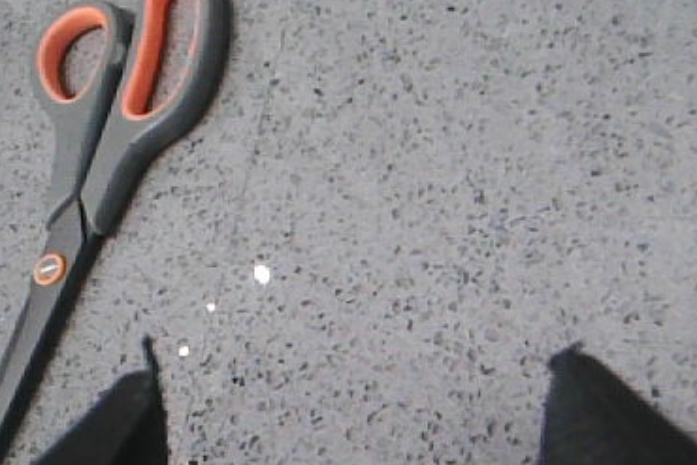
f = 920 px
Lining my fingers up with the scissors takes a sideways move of 8.0 centimeters to the left.
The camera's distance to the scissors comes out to 30.6 centimeters.
